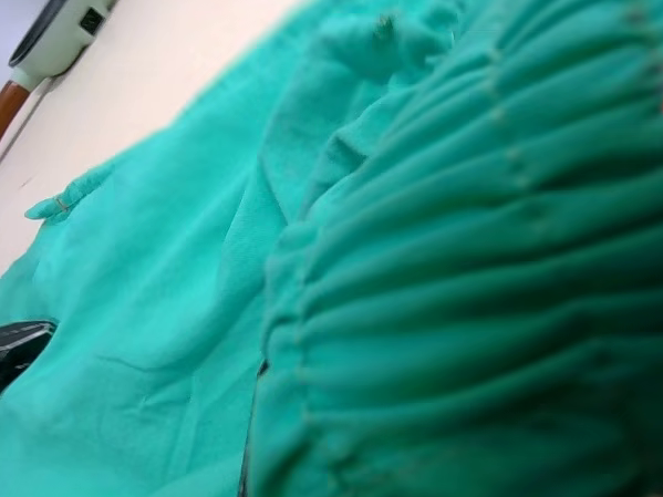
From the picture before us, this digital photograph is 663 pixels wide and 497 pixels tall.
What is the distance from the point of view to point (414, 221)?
0.078 meters

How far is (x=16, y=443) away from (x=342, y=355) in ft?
0.561

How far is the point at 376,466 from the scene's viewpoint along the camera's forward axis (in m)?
0.069

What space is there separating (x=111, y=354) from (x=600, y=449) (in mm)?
139

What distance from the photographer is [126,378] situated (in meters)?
0.135

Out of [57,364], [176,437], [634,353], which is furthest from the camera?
[57,364]

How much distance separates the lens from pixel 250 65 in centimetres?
17.9

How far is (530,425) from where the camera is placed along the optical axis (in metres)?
0.064

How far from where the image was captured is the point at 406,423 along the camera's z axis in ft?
0.226

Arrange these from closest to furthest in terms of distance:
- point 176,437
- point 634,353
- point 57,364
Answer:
point 634,353 → point 176,437 → point 57,364

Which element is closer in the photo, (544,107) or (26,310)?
(544,107)

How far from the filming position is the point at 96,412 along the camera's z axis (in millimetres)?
141

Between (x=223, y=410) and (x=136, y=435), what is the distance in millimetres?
34

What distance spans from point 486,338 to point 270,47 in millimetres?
154

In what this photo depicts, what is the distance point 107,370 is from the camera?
0.142m

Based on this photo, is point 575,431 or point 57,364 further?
point 57,364

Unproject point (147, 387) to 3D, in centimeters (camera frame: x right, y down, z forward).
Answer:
(-5.5, 4.2, 12.9)

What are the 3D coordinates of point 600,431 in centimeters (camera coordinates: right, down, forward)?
(3.8, 2.6, 6.1)

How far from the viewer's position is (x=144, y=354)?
13.2 cm

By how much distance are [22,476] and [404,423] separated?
0.553ft

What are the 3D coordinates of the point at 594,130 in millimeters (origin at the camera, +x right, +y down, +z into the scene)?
(40, -18, 65)
